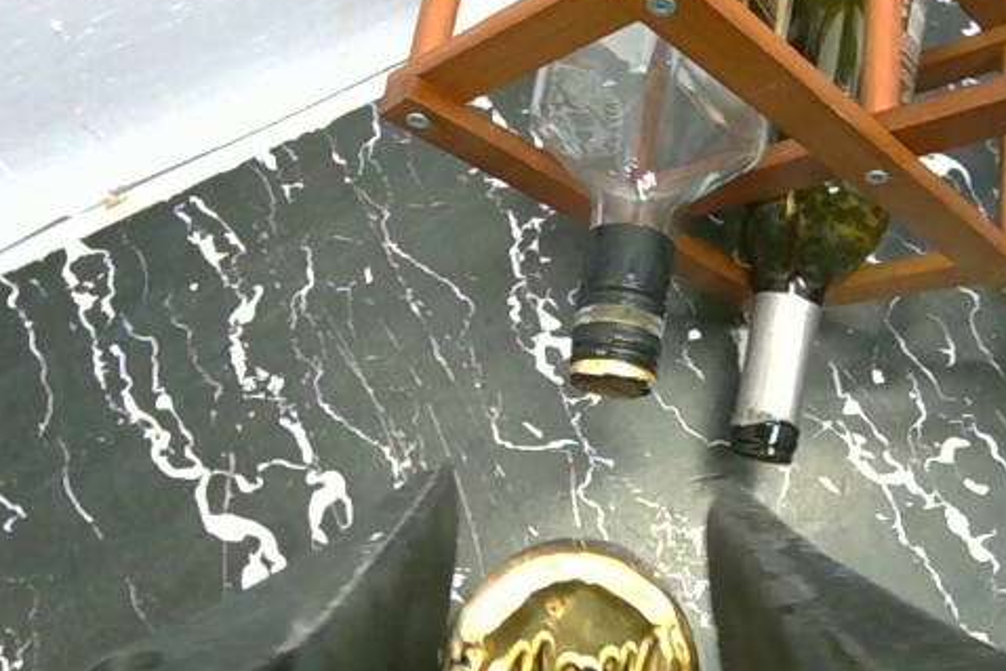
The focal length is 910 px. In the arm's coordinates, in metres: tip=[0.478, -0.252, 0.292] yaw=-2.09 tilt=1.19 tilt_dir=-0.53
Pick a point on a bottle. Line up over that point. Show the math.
Bottle: pixel (640, 120)
Where the gripper would land: (568, 606)
Error right in the picture ≈ 0.022 m
Error up in the picture ≈ 0.143 m
Picture right, in the arm's axes = (cos(yaw), sin(yaw)) = (cos(-2.09), sin(-2.09)) = (-0.496, -0.868)
Picture up, in the arm's axes = (-sin(yaw), cos(yaw)) = (0.868, -0.496)
Move = error right × picture right + error up × picture up = 0.022 × (-0.496, -0.868) + 0.143 × (0.868, -0.496) = (0.113, -0.090) m
New position = tip + move = (0.478, -0.252) + (0.113, -0.090) = (0.591, -0.342) m
Length of the move = √(0.113² + (-0.090)²) = 0.144 m
Lined up to begin with (within 0.02 m)? 0.144 ≥ 0.02, so no
